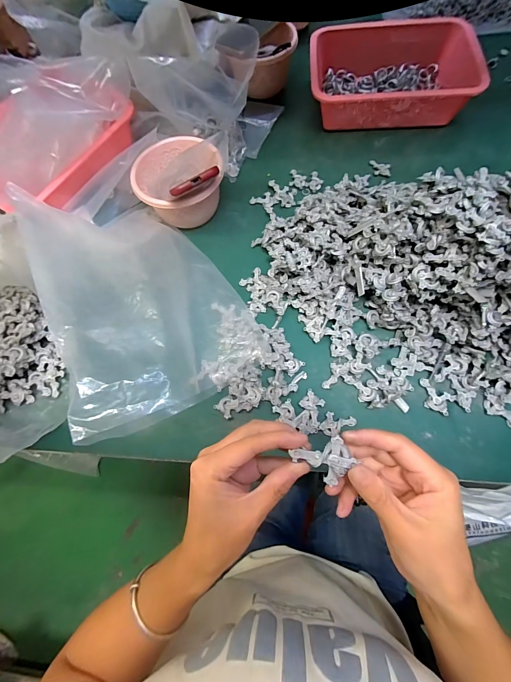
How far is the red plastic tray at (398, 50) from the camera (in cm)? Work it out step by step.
Endpoints: (309, 78), (488, 69)
Physical size ≈ 36.3 cm
Size in pixels = √((488 − 309)² + (78 − 69)²) = 179 px
Focal length ≈ 300 px
Depth = focal length × physical size / size in pixels = 300 × 36.3 / 179 = 60.8 cm
